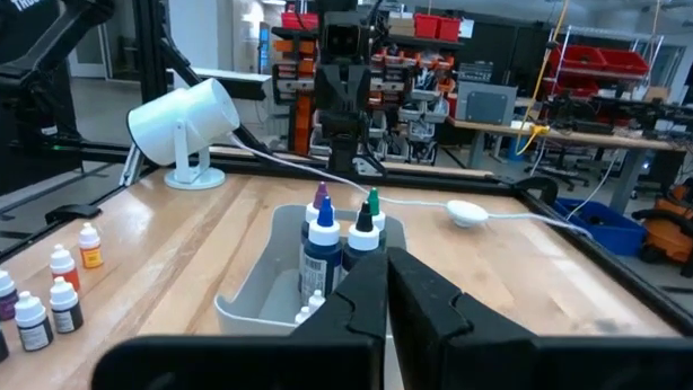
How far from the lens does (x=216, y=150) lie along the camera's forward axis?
2.559 feet

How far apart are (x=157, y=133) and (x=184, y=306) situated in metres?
0.350

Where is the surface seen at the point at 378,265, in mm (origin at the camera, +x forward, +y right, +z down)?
(89, 8, 17)

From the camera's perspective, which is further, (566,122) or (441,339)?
(566,122)

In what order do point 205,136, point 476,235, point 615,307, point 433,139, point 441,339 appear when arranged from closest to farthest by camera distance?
point 441,339, point 615,307, point 476,235, point 205,136, point 433,139

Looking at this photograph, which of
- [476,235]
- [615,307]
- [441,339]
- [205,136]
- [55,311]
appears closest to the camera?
[441,339]

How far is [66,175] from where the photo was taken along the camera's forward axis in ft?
8.907

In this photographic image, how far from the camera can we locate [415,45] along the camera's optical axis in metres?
2.075

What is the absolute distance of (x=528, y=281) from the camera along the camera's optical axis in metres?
0.450

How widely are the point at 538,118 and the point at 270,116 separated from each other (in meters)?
1.861

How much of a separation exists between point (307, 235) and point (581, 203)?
2.809m

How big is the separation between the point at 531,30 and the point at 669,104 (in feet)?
4.395

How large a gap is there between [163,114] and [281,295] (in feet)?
1.280

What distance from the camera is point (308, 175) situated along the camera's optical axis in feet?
2.382

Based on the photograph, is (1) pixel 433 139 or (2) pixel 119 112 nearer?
(1) pixel 433 139

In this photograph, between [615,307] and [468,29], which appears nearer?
[615,307]

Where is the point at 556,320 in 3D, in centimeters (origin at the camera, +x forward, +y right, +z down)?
(38.3, 22.4, 13.4)

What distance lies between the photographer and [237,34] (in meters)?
4.621

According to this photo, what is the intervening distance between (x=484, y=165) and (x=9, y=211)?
11.440 feet

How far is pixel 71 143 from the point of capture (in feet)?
2.386

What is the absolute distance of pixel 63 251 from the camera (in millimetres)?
346

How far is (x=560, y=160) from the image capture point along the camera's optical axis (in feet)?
11.591

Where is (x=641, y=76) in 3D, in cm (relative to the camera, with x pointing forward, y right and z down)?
(338.3, 276.5, -111.5)
